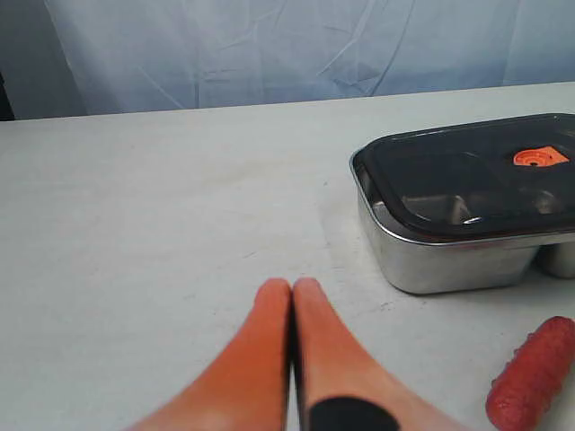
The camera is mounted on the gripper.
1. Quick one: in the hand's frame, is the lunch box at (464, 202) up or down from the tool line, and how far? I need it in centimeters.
The TCP, moving up or down in the gripper's own frame to center on the lunch box at (464, 202), needs to go 4.3 cm down.
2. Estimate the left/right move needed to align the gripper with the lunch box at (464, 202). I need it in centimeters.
Something like 12.4 cm to the right.
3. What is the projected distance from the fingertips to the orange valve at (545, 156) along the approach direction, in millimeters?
233 mm along the approach axis.
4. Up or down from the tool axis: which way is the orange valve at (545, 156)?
You'd move down.
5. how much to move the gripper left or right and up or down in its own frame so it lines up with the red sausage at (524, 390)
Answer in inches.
The gripper should go 5.1 in to the right and 4.6 in down.
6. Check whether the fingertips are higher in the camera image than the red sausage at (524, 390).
Yes.
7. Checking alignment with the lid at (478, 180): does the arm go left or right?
Going by the photo, right.
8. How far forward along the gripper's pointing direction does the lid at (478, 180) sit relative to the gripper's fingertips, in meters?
About 0.217 m, forward only.
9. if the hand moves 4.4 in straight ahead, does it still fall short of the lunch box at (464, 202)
Yes
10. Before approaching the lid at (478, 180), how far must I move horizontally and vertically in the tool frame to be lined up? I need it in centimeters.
The alignment correction needed for the lid at (478, 180) in the gripper's own frame is 14.3 cm to the right and 3.4 cm down.
